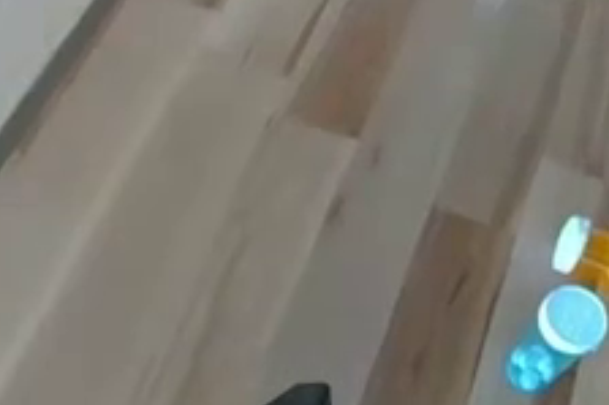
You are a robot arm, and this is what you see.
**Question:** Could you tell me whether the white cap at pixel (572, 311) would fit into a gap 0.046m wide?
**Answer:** Yes.

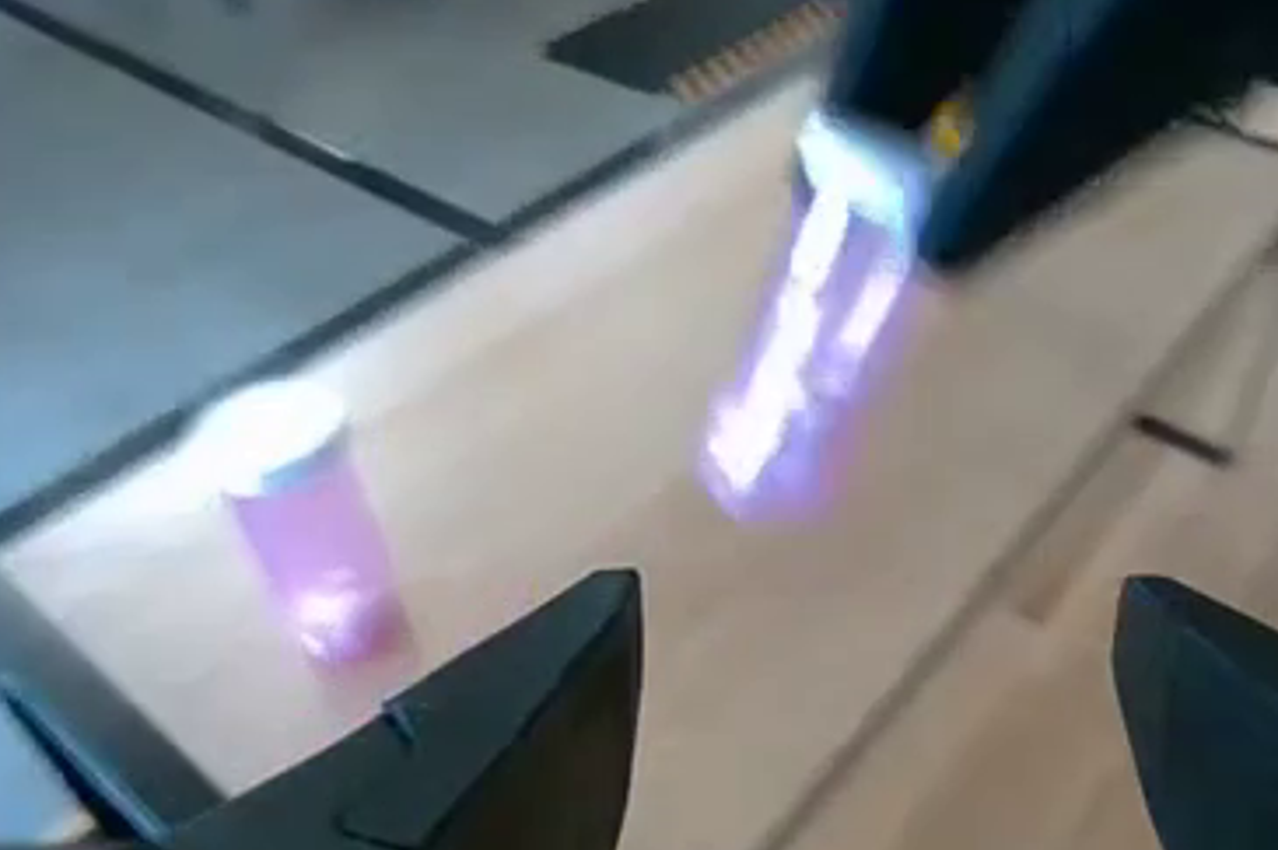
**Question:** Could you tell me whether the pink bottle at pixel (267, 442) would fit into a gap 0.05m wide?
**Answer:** Yes.

